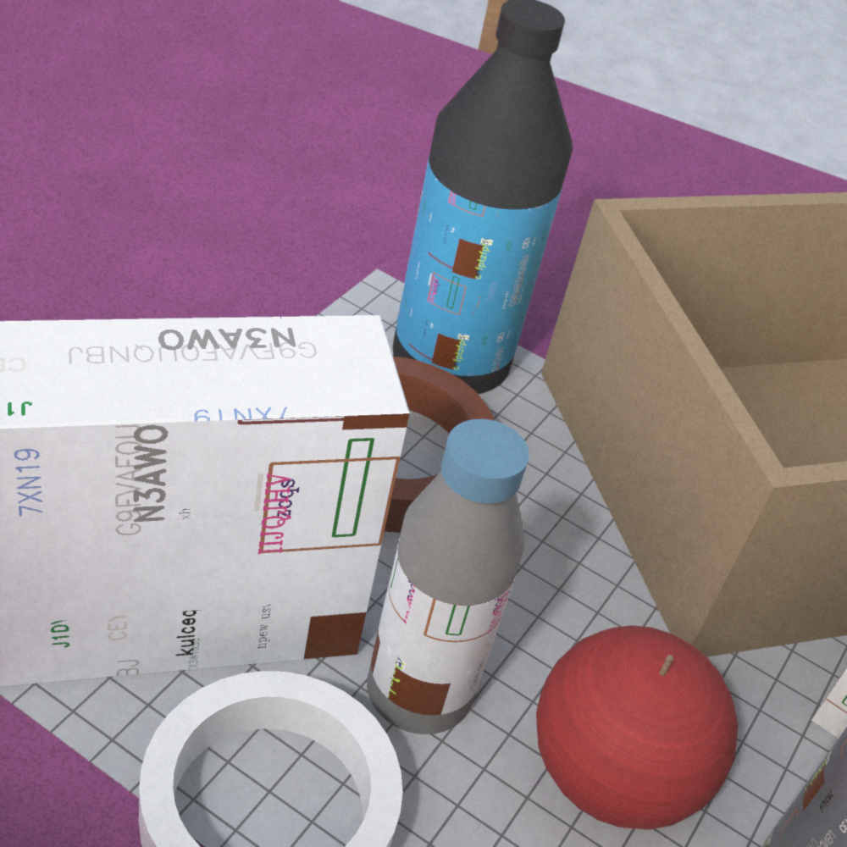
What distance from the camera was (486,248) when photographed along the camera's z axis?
631 mm

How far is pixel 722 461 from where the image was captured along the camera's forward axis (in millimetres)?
546

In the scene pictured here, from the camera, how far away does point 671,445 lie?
1.930 feet

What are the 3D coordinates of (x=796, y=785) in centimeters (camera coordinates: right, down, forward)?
(16.3, 15.9, 55.4)

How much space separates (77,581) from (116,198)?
1.174 ft

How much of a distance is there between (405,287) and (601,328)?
0.365ft

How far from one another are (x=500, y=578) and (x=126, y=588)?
0.483 feet

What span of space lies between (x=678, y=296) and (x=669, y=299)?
108mm

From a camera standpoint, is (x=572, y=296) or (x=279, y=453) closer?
(x=279, y=453)

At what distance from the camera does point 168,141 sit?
833mm

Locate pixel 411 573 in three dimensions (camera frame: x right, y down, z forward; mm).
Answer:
(-5, 57, 481)

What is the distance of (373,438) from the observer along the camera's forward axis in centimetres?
46.7

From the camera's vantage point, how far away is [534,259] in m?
0.650

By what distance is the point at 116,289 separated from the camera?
2.357ft

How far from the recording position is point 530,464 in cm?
67.1

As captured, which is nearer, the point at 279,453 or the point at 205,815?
the point at 279,453

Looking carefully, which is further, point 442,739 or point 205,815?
point 442,739

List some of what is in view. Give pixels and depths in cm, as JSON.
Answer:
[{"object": "bottle", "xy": [488, 205], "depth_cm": 61.4}]
